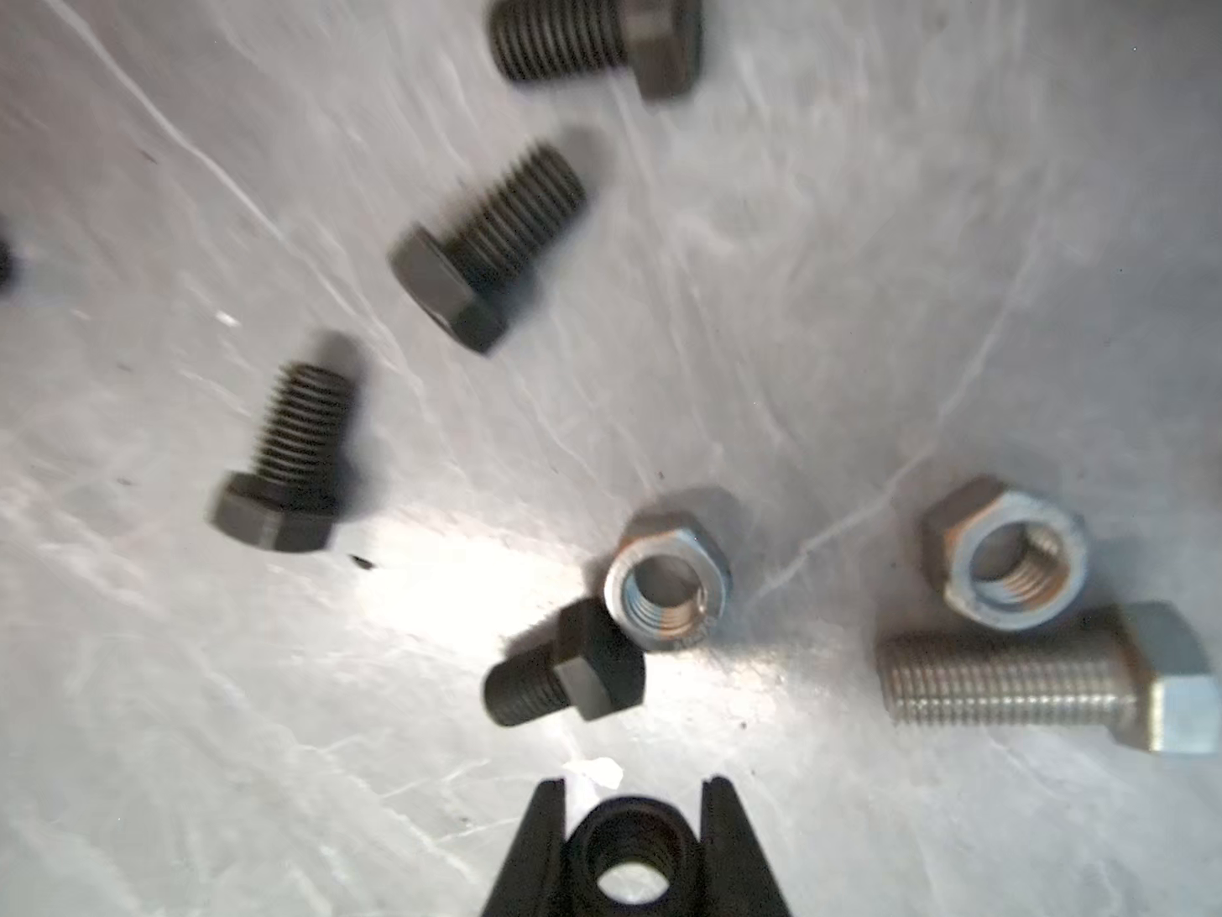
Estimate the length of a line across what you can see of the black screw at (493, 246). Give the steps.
Real span ≈ 3.4 cm
Edges: (427, 313), (571, 169)
Span in the image = √((571 - 427)² + (313 - 169)²) = 204 px
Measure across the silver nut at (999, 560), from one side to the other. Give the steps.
Real span ≈ 2.3 cm
Edges: (975, 620), (1028, 493)
Span in the image = √((1028 - 975)² + (620 - 493)²) = 138 px
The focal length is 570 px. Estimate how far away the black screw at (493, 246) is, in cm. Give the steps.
Distance = focal length × real span / span in the image = 570 × 3.4 / 204 = 9.5 cm
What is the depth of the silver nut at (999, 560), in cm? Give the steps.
Distance = focal length × real span / span in the image = 570 × 2.3 / 138 = 9.5 cm
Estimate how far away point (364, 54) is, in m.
0.107
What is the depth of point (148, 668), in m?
0.147
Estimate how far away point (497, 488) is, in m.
0.124
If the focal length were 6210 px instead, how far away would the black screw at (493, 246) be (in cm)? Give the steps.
Distance = focal length × real span / span in the image = 6210 × 3.4 / 204 = 103.5 cm
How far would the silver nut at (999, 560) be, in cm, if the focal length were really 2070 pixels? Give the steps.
Distance = focal length × real span / span in the image = 2070 × 2.3 / 138 = 34.5 cm
